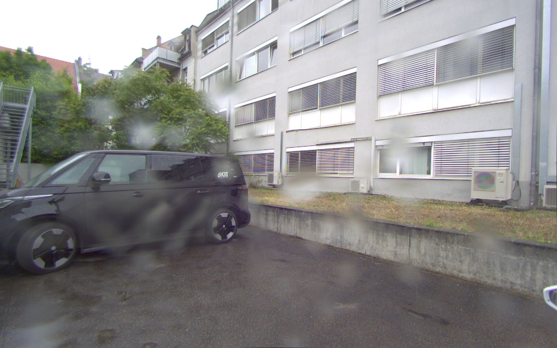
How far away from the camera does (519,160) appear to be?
26.2ft

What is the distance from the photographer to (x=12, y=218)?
13.0ft

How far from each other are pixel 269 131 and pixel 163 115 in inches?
245

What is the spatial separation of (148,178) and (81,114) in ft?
41.6

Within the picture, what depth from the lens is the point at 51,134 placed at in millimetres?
17082

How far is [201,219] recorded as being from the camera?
5959 millimetres

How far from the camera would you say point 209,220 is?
599 centimetres

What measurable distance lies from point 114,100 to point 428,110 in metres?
15.7

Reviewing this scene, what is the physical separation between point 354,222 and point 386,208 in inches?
60.3

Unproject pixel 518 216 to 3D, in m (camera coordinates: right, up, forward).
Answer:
(4.84, -0.79, 5.81)

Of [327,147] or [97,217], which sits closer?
[97,217]

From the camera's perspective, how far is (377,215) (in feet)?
18.7

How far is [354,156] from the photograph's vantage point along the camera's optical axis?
470 inches

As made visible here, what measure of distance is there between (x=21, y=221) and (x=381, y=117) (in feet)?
35.1

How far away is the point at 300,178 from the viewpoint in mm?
14306

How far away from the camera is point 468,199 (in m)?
8.43

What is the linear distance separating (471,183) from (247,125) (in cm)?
1276

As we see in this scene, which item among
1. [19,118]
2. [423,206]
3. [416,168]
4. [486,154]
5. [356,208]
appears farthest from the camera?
[19,118]

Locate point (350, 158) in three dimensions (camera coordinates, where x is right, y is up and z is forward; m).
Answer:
(3.00, 0.71, 12.22)

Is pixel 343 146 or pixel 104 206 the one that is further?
pixel 343 146

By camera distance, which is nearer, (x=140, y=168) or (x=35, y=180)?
(x=35, y=180)

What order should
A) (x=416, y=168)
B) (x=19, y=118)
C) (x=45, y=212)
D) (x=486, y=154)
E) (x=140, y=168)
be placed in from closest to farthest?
(x=45, y=212) → (x=140, y=168) → (x=486, y=154) → (x=416, y=168) → (x=19, y=118)

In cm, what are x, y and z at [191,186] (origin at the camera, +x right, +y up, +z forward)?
(-182, -21, 580)
